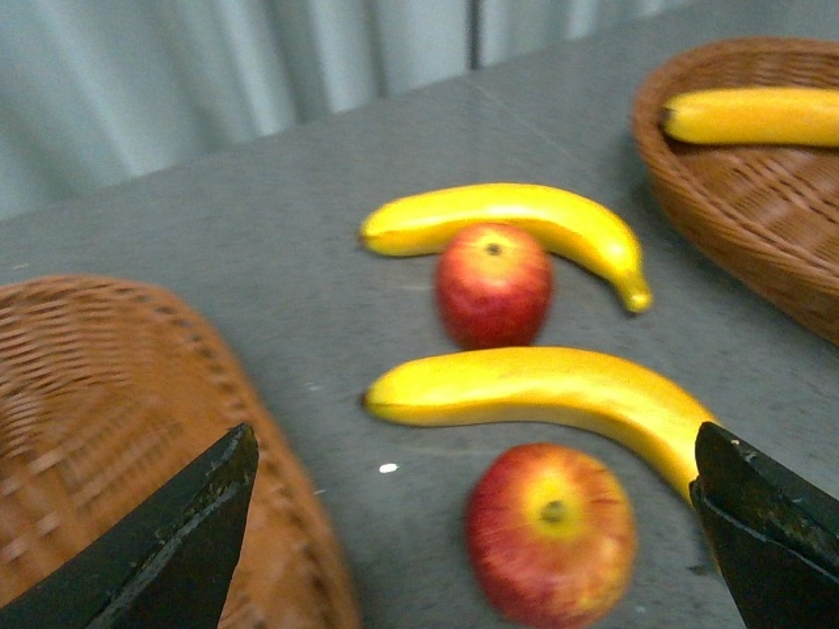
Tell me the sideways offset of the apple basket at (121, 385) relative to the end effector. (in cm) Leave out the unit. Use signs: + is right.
-17.7
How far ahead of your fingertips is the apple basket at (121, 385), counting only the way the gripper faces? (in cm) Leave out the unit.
16.0
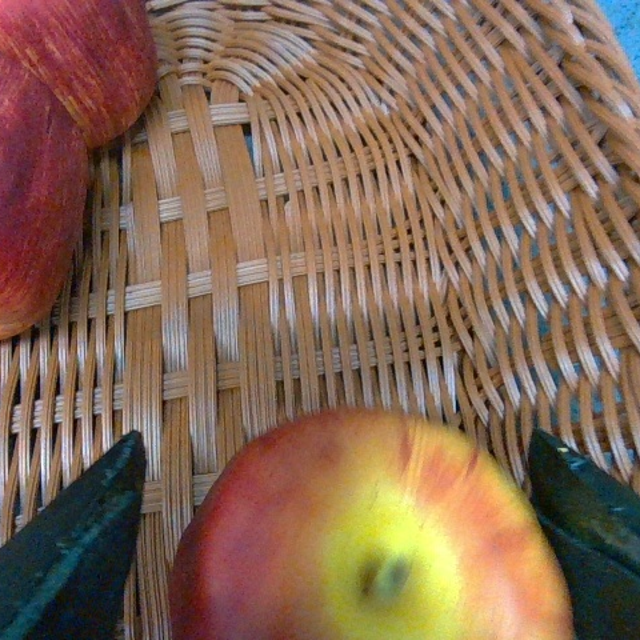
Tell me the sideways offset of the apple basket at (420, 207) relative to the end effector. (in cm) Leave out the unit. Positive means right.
4.0
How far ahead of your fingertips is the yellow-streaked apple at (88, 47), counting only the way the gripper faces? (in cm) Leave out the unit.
8.0
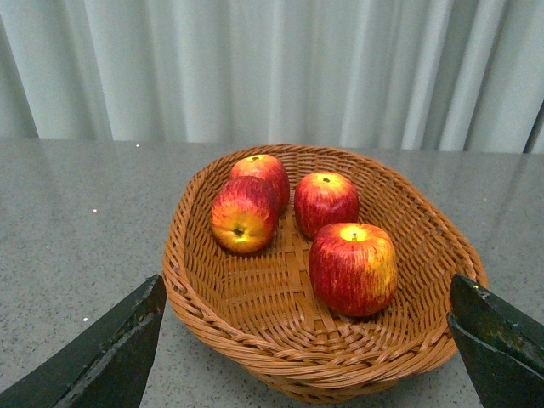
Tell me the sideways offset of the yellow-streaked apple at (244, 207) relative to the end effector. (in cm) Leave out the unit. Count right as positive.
-3.3
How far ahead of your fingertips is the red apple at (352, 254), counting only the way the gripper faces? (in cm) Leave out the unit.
11.4
